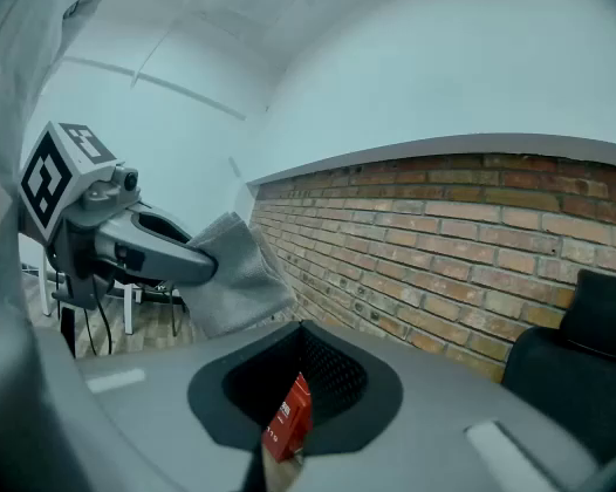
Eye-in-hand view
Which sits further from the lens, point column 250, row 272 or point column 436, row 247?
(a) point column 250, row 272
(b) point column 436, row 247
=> b
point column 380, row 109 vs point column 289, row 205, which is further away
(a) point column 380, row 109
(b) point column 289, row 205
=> b
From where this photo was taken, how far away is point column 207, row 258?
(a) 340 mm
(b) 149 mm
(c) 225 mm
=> b
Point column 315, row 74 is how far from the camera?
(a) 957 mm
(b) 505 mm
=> a
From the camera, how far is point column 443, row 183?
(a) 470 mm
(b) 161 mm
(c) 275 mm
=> a
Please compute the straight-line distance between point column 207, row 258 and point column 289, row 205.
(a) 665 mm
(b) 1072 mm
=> b
